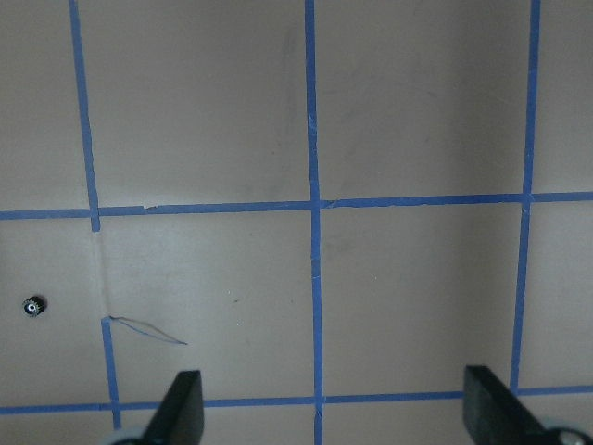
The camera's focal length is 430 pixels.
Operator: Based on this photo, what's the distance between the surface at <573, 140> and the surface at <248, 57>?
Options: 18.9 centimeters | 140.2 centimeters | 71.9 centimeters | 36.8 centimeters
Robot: 36.8 centimeters
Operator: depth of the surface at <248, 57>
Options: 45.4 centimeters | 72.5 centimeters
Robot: 45.4 centimeters
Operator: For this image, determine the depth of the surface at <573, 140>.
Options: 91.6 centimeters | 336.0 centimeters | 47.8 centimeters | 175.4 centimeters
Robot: 47.8 centimeters
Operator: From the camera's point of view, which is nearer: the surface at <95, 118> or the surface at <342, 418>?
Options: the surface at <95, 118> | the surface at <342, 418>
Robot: the surface at <95, 118>
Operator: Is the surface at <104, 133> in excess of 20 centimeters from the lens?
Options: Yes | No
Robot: Yes
